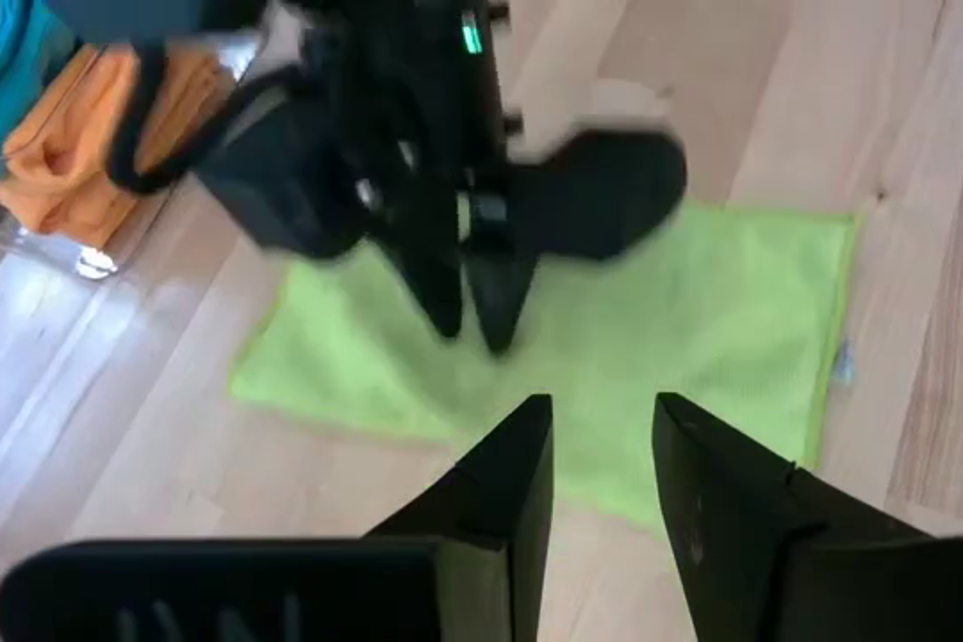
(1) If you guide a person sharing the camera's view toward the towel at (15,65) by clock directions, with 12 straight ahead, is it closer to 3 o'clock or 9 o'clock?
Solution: 9 o'clock
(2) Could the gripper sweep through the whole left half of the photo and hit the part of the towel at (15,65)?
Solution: yes
